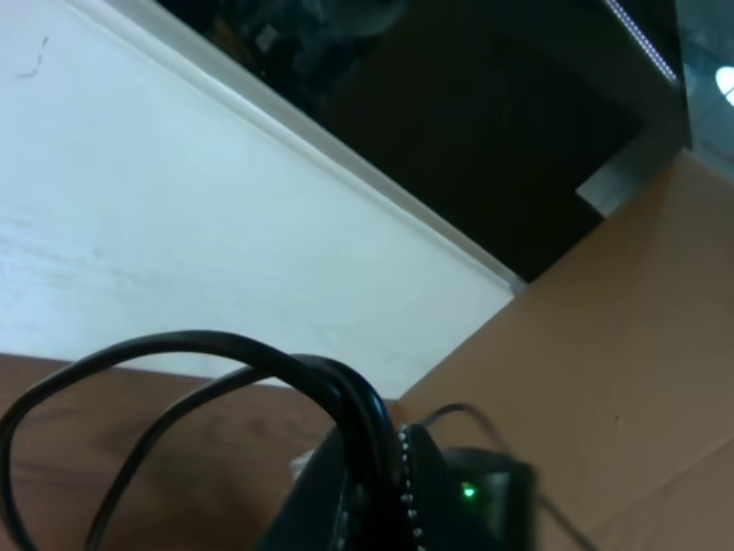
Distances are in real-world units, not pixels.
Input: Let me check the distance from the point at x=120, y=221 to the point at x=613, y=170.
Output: 94.3 centimeters.
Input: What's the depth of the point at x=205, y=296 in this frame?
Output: 59.6 centimeters.
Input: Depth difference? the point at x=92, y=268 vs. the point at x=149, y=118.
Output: 8.2 centimeters.
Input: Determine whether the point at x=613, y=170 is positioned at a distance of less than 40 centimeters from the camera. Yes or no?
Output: No.
